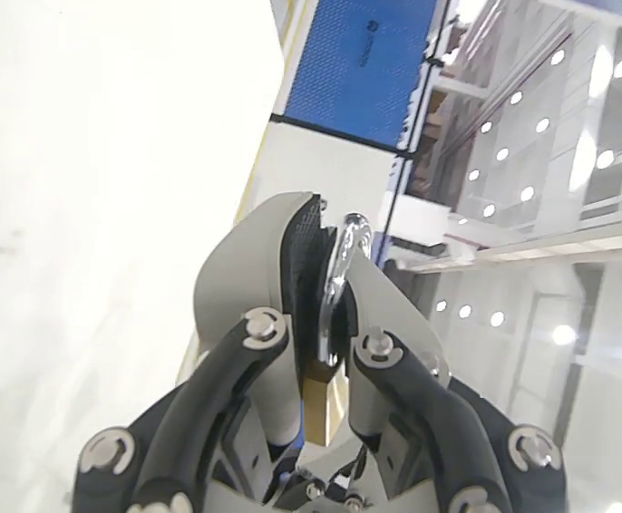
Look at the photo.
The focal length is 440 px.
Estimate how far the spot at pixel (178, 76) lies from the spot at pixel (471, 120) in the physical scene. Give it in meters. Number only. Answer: 8.17
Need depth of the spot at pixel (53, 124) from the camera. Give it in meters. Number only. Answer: 0.22
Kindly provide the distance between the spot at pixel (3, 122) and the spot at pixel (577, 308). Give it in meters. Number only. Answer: 6.95
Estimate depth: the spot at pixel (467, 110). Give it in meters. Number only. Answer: 7.54
